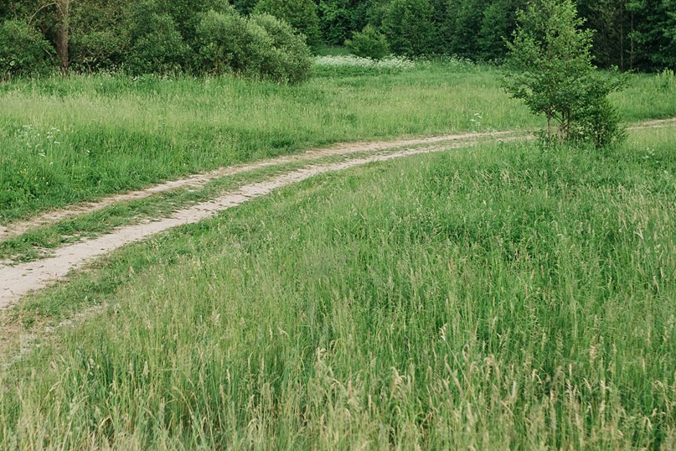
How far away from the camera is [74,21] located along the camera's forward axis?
107 feet

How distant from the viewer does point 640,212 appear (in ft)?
34.2

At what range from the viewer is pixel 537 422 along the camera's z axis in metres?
4.43

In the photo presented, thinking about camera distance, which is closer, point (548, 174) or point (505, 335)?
point (505, 335)

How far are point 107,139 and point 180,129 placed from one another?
8.52ft

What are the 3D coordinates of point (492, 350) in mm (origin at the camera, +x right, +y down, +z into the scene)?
(1105, 910, 6044)

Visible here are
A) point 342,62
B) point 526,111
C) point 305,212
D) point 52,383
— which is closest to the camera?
point 52,383

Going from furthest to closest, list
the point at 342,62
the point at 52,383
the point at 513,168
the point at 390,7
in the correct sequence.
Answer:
the point at 390,7 → the point at 342,62 → the point at 513,168 → the point at 52,383

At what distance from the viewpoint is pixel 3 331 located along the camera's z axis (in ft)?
24.7

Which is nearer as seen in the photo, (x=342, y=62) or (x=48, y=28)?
(x=48, y=28)

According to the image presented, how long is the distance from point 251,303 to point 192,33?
28.5 metres

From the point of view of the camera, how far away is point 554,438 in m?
4.53

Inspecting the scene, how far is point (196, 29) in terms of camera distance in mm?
33166

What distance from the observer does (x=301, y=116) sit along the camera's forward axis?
24894 mm

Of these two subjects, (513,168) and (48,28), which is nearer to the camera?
(513,168)

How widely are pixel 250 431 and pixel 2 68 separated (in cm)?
3040

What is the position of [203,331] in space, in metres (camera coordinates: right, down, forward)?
(-1.10, 0.84, 6.25)

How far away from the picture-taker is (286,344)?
6.01 meters

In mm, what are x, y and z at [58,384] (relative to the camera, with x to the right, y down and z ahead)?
(-1897, 1067, 5176)

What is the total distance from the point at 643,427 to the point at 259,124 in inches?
730

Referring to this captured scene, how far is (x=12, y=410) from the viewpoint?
5.09m

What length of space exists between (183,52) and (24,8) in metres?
7.48

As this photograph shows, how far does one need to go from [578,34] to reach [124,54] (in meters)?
22.5
